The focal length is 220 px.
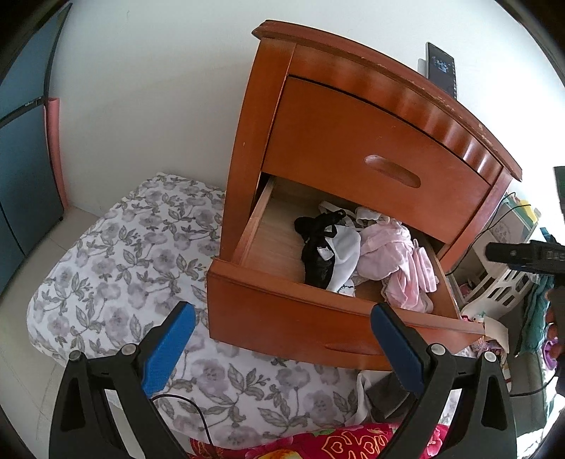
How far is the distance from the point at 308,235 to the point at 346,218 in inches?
3.13

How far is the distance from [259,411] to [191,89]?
2.848 ft

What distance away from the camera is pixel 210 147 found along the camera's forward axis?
26.12 inches

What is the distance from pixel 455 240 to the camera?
32.0cm

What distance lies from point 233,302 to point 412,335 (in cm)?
15.1

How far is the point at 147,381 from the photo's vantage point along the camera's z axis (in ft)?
0.18

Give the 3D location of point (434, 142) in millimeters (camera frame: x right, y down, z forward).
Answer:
(220, -144, 229)

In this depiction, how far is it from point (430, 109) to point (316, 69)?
0.16 m

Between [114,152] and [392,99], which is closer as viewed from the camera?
[392,99]

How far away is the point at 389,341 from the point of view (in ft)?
0.29

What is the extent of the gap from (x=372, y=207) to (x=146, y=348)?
334mm

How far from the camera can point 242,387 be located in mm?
318

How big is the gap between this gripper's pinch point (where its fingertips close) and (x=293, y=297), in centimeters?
4.4

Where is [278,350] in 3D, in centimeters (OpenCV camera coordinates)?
(-0.4, 13.6, 25.0)

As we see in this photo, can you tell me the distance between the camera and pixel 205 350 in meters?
0.35

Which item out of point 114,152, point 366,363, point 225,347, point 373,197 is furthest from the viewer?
point 114,152

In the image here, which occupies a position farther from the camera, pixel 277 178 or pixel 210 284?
pixel 277 178

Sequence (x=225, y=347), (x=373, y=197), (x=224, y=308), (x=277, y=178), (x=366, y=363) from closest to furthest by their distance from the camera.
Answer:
(x=224, y=308), (x=366, y=363), (x=373, y=197), (x=225, y=347), (x=277, y=178)

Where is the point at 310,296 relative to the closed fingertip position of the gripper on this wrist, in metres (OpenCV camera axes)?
(0.024, 0.009, 0.045)

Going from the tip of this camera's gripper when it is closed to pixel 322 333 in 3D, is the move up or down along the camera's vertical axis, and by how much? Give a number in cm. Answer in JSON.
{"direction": "down", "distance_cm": 5.8}

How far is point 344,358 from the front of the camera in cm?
24.6

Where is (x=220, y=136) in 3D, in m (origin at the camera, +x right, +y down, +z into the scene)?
(-0.202, -0.353, 0.634)

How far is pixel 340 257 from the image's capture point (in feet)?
0.98

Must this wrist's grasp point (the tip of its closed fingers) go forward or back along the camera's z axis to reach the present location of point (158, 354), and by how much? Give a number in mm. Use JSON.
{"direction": "back", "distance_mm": 60}

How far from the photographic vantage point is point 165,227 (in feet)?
1.77

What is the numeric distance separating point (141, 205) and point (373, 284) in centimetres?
66.5

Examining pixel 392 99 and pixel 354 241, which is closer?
pixel 392 99
